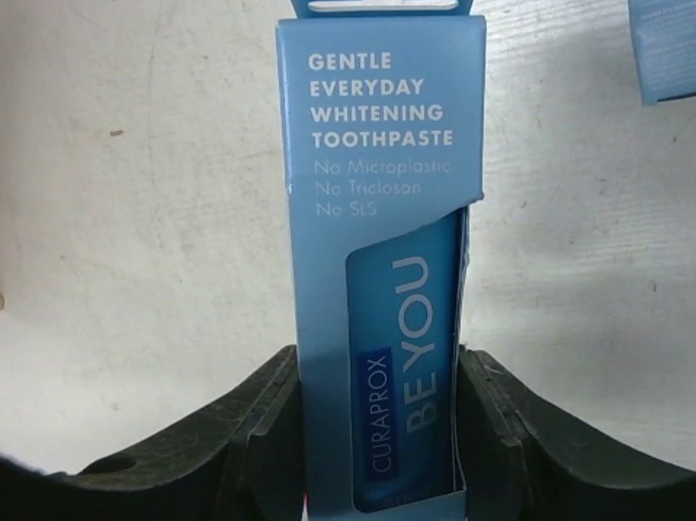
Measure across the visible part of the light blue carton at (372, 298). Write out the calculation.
Actual span: about 3.3 cm
Opposite edges: (295, 298), (459, 298)
Span in the image = 459 - 295 = 164 px
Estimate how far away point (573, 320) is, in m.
0.287
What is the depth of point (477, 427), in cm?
10.7
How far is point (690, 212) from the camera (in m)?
0.248
